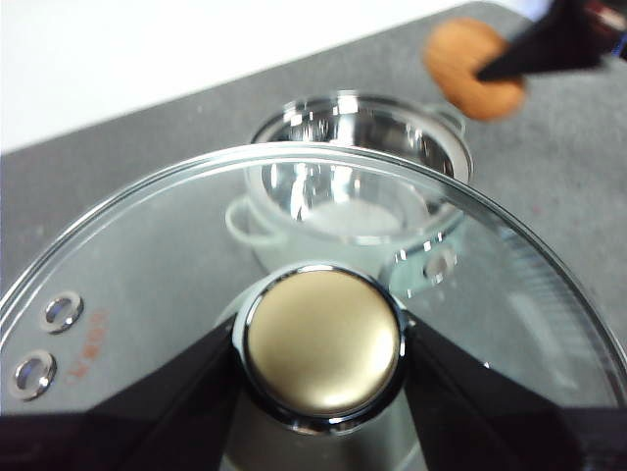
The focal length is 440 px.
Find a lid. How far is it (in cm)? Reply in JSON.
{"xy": [170, 257], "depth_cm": 18.6}
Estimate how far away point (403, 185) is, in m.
0.205
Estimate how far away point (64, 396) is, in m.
0.148
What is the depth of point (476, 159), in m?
0.665
